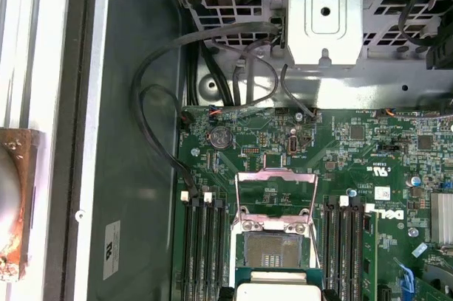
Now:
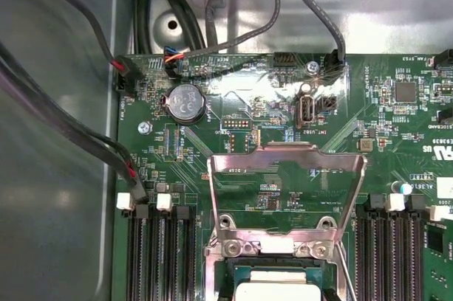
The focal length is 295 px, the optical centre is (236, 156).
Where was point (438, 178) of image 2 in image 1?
[375, 187]
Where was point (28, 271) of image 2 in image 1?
[145, 228]
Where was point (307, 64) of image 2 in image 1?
[295, 114]
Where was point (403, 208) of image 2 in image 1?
[347, 204]
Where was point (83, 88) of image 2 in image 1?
[164, 131]
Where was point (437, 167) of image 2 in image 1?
[375, 180]
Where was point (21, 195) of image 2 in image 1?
[145, 190]
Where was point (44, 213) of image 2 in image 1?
[150, 200]
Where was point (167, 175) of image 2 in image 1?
[208, 181]
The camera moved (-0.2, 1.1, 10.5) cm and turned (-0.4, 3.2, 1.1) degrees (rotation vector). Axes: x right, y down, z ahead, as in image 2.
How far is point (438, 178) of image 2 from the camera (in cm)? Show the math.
Match in image 1: (375, 187)
Lens distortion: small
Without the rotation = (375, 187) rotated by (0.4, -3.2, -1.1) degrees = (356, 182)
Disparity in x = 356 − 438 = -82 px
Pixels from centre = 356 − 236 = 120 px
Depth = (focal length × move right − pixels from centre × move ahead) / disparity = (295 × (-0.2) − 120 × 10.5) / (-82) = (-59 − 1260) / (-82) = -1319 / (-82) = 16.1 cm
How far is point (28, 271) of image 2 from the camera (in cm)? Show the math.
Match in image 1: (145, 228)
Lens distortion: small
Without the rotation = (145, 228) rotated by (0.4, -3.2, -1.1) degrees = (128, 229)
Disparity in x = 128 − 28 = 100 px
Pixels from centre = 128 − 236 = -108 px
Depth = (focal length × move right − pixels from centre × move ahead) / disparity = (295 × (-0.2) − (-108) × 10.5) / 100 = (-59 − (-1134)) / 100 = 1075 / 100 = 10.8 cm
